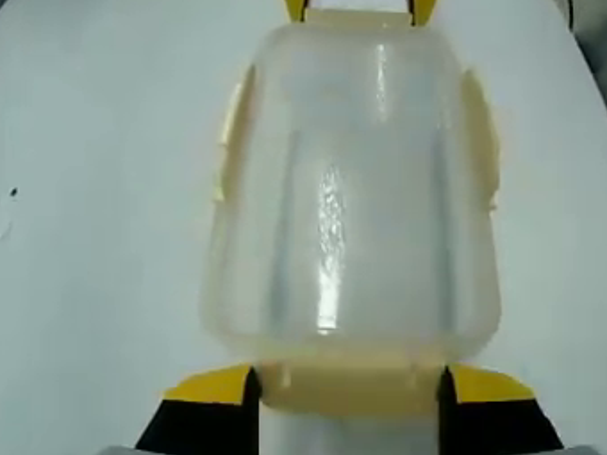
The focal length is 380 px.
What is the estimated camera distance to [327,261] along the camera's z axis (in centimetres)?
19.5

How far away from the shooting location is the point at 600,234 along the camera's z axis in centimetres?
20.8

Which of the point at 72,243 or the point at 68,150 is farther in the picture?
the point at 68,150

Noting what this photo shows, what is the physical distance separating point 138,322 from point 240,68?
235 millimetres

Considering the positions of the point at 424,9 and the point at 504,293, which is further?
the point at 504,293

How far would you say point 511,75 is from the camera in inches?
10.75

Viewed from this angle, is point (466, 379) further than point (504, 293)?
No

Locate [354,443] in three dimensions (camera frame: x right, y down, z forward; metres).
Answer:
(0.024, 0.128, 0.196)

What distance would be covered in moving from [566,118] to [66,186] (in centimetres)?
45.8

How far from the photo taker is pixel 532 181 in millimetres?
234

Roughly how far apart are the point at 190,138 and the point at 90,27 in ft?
1.111

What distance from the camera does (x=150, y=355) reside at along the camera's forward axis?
0.240 m

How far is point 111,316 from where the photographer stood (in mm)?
257

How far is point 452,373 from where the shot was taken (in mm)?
98

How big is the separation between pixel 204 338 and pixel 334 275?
0.106 meters

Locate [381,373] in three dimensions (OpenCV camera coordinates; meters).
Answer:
(0.023, 0.047, 0.112)

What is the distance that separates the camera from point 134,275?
266mm
